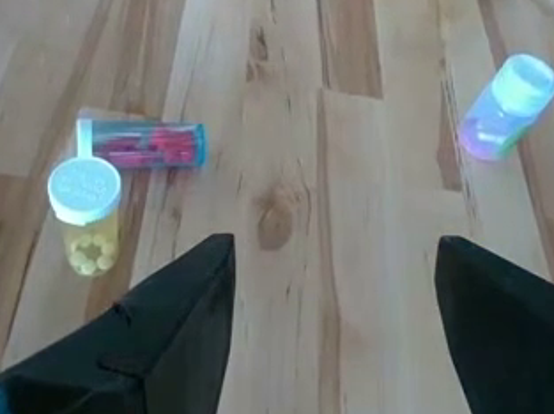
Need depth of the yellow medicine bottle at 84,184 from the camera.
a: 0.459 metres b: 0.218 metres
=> b
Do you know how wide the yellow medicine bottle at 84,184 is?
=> 0.023 metres
